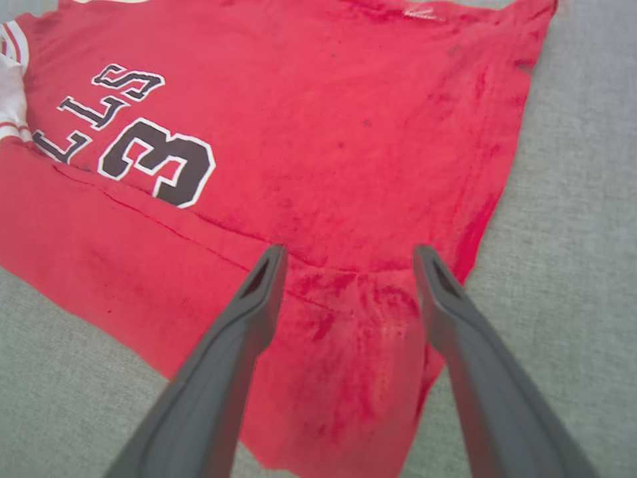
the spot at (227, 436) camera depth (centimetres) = 6.4
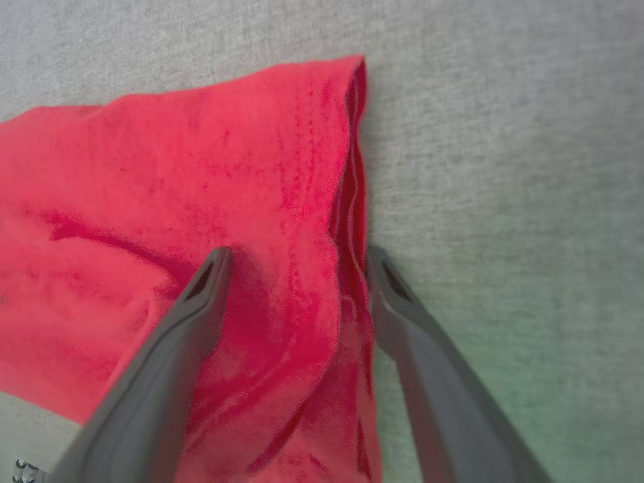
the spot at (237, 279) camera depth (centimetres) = 10.8
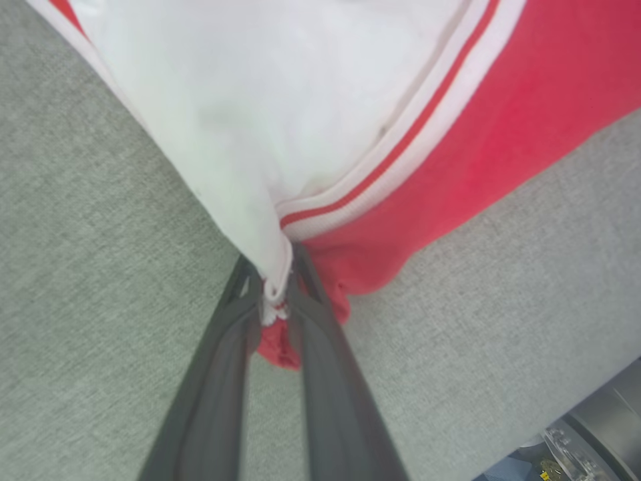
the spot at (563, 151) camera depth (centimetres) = 11.7
